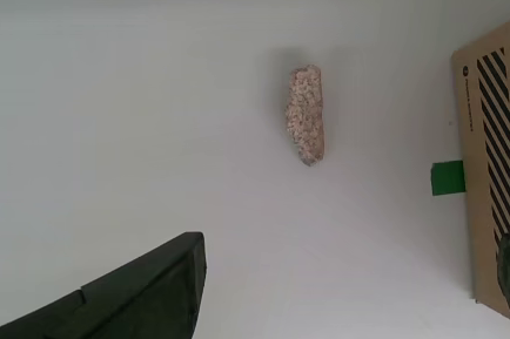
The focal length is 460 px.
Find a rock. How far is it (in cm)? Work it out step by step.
Pixel: (304, 124)
Endpoints: (303, 68), (306, 163)
Apparent size = √((306 − 303)² + (163 − 68)²) = 95 px
Actual size ≈ 6.7 cm
Depth = focal length × actual size ÷ apparent size = 460 × 6.7 ÷ 95 = 32.4 cm
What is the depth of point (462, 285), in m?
0.36
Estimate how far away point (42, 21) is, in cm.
31.3
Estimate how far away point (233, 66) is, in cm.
33.3
